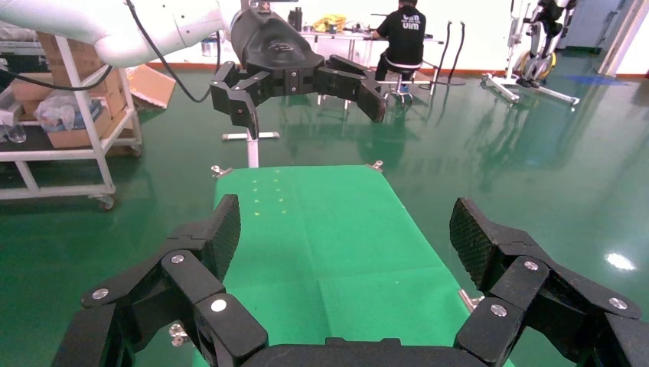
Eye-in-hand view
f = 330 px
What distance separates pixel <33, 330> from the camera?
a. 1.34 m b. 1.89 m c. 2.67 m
a.
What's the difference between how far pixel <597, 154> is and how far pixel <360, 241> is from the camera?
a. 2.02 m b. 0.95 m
a.
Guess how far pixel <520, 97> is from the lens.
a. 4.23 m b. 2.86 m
a.
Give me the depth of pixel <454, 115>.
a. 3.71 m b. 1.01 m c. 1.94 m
a.
